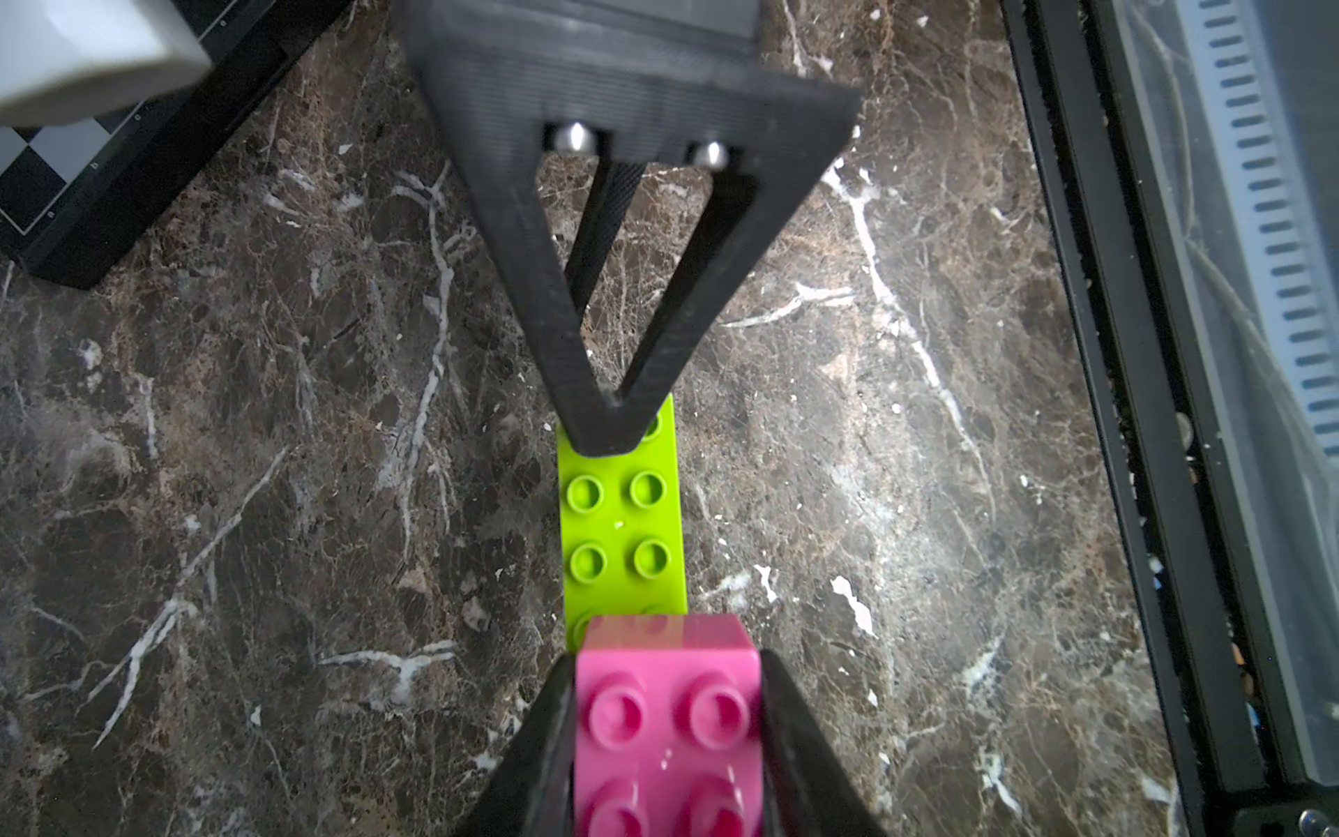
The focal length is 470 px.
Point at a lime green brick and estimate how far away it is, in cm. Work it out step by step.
Location: (616, 492)
Opposite edges: (561, 528), (680, 520)
Size in pixels = √((680 - 561)² + (528 - 520)²) = 119 px
Real size ≈ 3.1 cm
Distance from the camera = focal length × real size / size in pixels = 470 × 3.1 / 119 = 12.2 cm
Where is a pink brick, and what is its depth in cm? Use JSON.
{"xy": [667, 672], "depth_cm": 8.0}
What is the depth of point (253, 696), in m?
0.242
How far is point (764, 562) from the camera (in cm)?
24.1
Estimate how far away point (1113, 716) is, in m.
0.228
